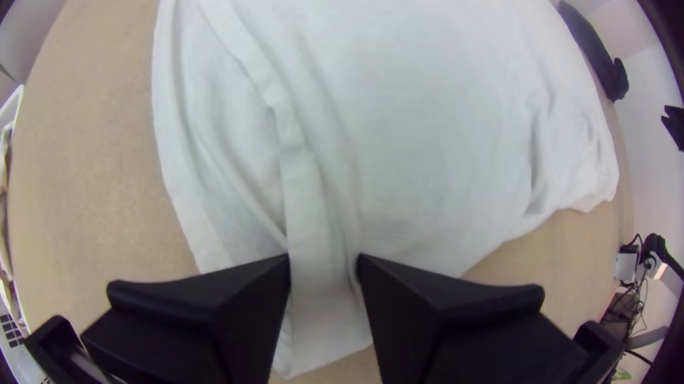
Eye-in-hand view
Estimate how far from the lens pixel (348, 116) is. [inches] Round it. 5 in
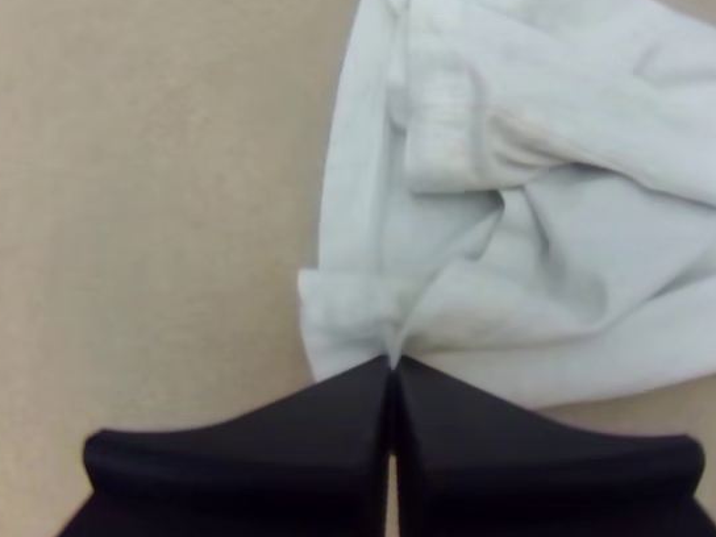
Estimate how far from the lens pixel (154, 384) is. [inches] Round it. 6 in
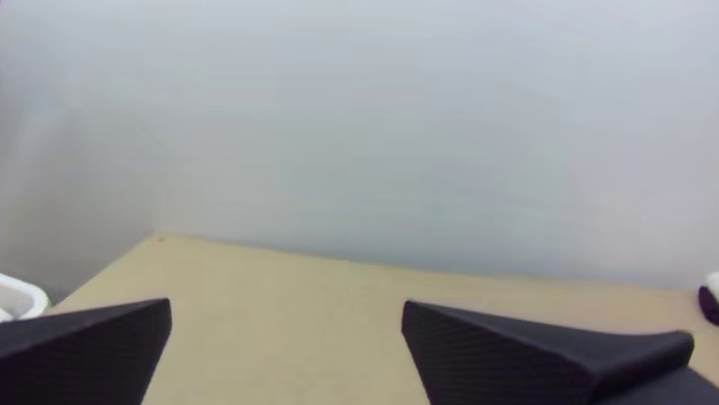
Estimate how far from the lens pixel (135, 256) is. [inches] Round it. 17 in
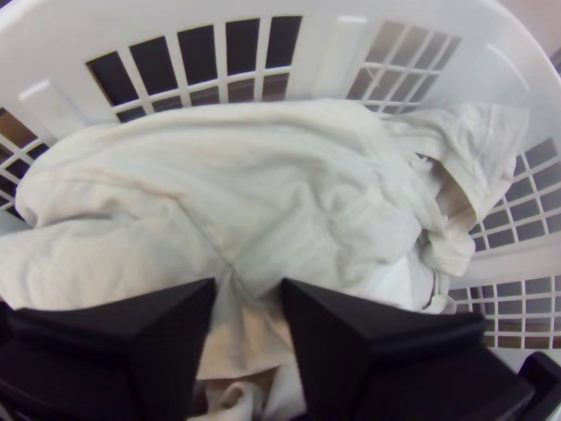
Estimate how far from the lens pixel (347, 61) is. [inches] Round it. 5 in
